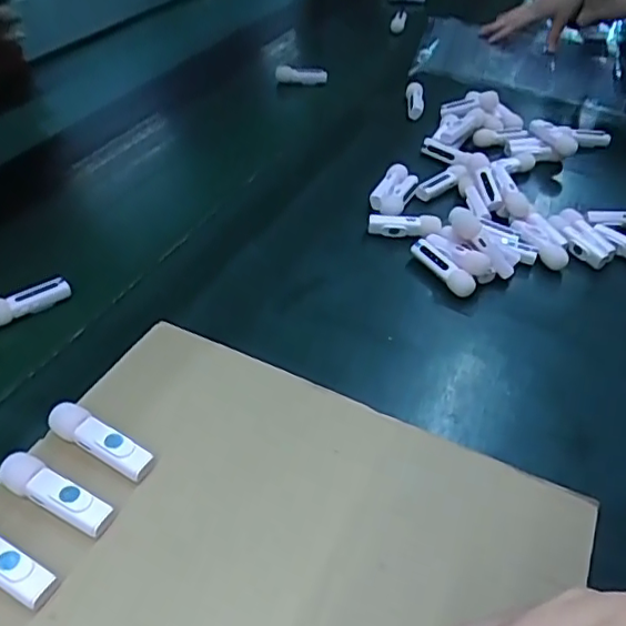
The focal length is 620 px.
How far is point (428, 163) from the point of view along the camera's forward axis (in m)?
0.66

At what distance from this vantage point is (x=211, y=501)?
334 mm

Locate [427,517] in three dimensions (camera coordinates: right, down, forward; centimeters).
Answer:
(6.3, 11.1, 33.9)

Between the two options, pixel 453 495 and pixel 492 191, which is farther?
pixel 492 191

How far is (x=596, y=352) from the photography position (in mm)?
474

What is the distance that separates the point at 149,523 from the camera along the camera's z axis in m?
0.32

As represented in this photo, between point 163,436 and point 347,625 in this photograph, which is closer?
point 347,625

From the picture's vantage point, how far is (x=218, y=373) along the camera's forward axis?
1.302 feet

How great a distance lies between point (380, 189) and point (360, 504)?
33.0 centimetres

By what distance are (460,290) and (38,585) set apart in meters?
0.35

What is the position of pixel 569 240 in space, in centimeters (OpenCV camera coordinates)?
(22.3, -6.3, 54.1)

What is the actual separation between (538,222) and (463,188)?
3.23 inches

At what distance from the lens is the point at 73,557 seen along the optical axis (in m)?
0.31

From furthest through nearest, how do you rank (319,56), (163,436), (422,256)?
1. (319,56)
2. (422,256)
3. (163,436)

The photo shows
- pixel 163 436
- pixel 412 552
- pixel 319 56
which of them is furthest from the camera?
pixel 319 56

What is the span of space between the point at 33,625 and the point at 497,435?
0.29m

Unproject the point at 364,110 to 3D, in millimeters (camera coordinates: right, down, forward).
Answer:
(64, -253, 776)

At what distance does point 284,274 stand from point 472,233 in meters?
0.16

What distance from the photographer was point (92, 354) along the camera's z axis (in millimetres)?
442

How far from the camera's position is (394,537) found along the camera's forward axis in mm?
329

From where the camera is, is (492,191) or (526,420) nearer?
(526,420)

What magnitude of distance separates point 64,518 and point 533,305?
0.38 metres

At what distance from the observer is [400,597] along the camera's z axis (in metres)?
0.31
